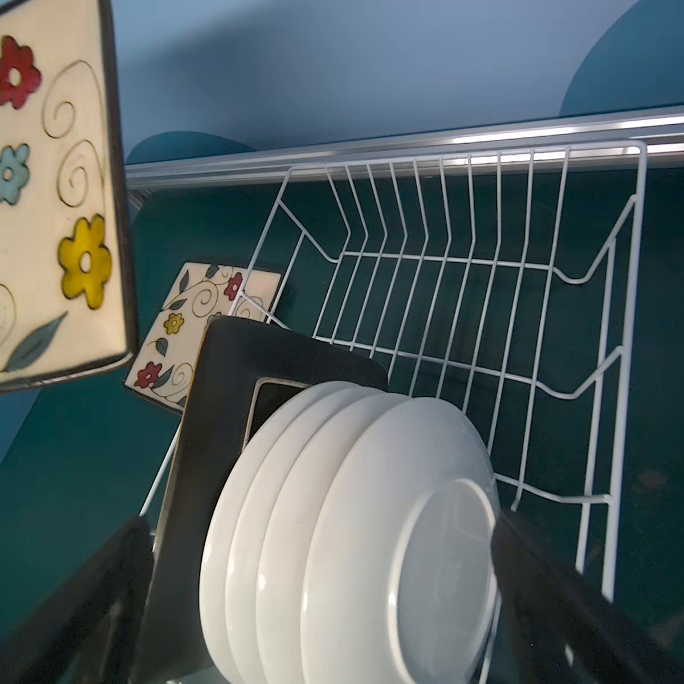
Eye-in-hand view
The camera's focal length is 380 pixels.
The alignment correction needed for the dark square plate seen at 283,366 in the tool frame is 2.1 centimeters to the left and 5.6 centimeters down.
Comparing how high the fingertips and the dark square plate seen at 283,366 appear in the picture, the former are lower.
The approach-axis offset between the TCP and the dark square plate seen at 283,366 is 16.0 centimeters.
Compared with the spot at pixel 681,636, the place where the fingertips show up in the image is higher.
